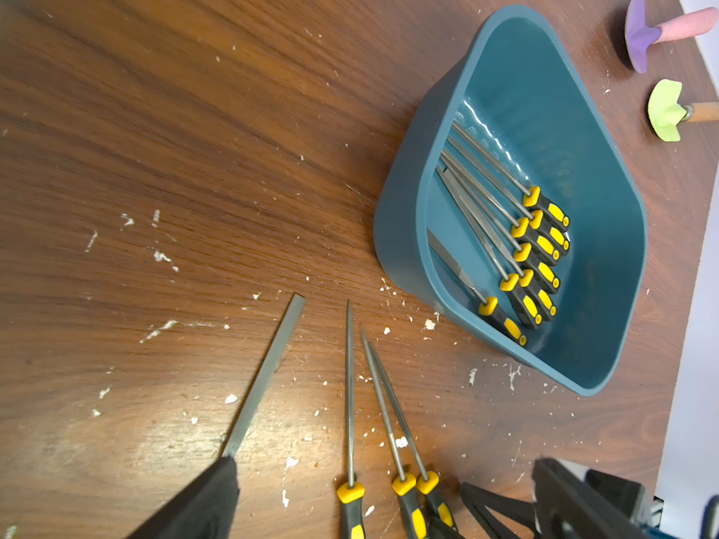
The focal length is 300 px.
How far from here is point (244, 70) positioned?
0.168 m

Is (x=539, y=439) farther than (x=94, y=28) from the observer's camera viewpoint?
Yes

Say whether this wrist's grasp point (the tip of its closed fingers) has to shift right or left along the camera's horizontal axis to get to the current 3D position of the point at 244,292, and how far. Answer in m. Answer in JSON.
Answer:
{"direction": "left", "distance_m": 0.069}

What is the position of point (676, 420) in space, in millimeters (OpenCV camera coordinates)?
(614, 272, 521)

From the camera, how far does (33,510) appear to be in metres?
0.131

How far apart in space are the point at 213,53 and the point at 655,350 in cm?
68.1

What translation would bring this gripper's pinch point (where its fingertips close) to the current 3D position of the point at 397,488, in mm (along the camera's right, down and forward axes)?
(21, 94, 120)

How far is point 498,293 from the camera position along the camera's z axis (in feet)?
0.861

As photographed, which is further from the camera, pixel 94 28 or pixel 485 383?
pixel 485 383

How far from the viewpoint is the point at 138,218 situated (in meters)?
0.148

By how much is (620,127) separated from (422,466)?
1.428 ft

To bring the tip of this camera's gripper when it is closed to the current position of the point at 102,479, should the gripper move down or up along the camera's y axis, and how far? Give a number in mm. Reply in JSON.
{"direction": "down", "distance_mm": 34}

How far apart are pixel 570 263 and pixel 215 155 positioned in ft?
1.063

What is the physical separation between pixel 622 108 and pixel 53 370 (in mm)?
557

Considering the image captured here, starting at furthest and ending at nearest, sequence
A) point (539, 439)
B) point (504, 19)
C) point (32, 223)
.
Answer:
1. point (539, 439)
2. point (504, 19)
3. point (32, 223)

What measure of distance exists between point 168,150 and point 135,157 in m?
0.014

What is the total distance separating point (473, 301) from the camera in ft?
0.819

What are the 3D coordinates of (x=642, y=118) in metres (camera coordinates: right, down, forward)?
(0.378, -0.188, 0.391)

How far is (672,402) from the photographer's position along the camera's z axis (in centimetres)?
53.2

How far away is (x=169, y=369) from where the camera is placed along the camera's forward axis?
0.154m

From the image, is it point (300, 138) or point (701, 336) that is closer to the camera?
point (300, 138)

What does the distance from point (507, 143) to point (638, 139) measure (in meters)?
0.294

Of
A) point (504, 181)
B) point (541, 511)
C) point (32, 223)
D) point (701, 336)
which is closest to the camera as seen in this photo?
point (541, 511)

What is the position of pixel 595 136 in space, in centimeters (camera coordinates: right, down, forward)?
(17.1, -8.9, 21.3)

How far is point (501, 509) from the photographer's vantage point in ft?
0.709

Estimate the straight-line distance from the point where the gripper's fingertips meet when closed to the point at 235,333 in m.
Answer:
0.108

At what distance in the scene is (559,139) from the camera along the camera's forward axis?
0.228 metres
